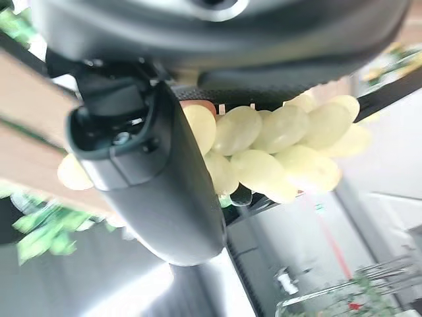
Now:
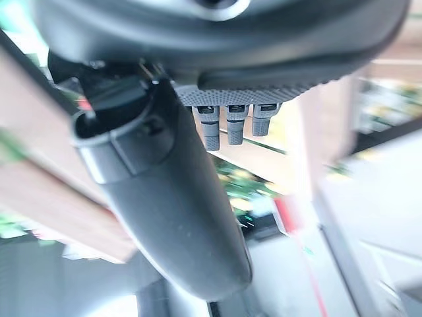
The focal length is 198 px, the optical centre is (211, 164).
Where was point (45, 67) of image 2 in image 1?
hidden
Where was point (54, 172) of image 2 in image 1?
hidden
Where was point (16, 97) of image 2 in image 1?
hidden
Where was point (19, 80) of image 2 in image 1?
hidden
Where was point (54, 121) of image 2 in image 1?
hidden
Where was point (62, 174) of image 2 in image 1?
hidden
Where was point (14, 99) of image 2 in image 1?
hidden
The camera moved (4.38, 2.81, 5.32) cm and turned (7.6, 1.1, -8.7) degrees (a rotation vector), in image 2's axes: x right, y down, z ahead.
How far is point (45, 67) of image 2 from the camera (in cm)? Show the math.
Match in image 1: hidden, so can't triangulate
Estimated depth ≈ 20.6 cm
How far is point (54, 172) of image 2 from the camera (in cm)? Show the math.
Match in image 1: hidden, so can't triangulate
Estimated depth ≈ 24.8 cm
